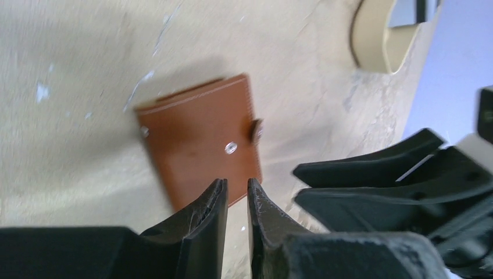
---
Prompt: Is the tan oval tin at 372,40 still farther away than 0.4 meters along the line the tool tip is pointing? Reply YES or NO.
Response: NO

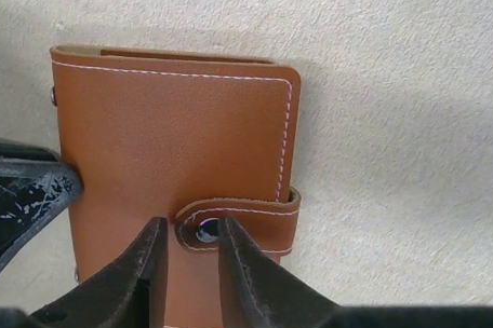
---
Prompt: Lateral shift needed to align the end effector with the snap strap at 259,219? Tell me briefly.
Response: About 0.022 meters right, I think.

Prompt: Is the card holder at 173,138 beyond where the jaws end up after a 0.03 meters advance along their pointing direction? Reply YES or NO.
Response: NO

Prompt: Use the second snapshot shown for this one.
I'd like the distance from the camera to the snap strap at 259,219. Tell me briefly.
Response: It's roughly 0.154 meters from the lens.

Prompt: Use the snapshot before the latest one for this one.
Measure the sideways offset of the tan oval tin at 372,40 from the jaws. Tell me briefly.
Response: My estimate is 0.151 meters right.

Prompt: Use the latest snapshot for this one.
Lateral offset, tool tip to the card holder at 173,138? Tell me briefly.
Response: Probably 0.006 meters left.

